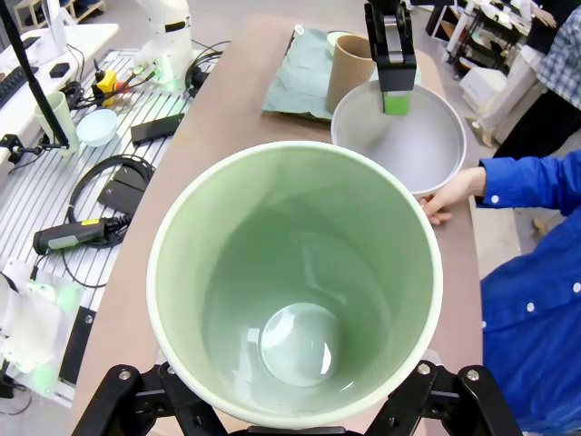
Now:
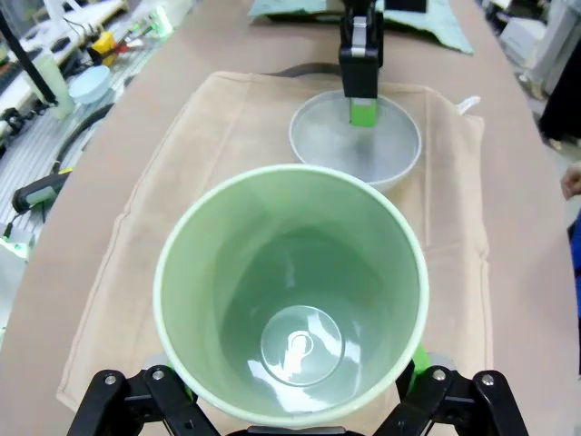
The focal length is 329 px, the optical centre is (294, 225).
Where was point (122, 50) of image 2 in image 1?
[124, 91]
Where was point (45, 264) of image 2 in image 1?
[114, 328]
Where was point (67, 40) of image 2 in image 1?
[66, 66]
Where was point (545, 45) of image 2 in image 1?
[502, 97]
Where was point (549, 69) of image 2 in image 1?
[502, 120]
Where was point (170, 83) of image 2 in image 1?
[199, 170]
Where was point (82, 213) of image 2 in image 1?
[142, 287]
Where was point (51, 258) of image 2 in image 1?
[118, 323]
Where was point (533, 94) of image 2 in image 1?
[483, 140]
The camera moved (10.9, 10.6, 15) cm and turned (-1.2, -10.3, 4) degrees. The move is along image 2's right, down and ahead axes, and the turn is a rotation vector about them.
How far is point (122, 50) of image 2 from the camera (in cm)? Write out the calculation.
In image 1: (124, 91)
Lens distortion: too large to triangulate
Estimated depth ≈ 72.1 cm
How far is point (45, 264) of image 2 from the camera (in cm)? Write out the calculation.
In image 1: (114, 328)
Lens distortion: too large to triangulate
Estimated depth ≈ 29.0 cm
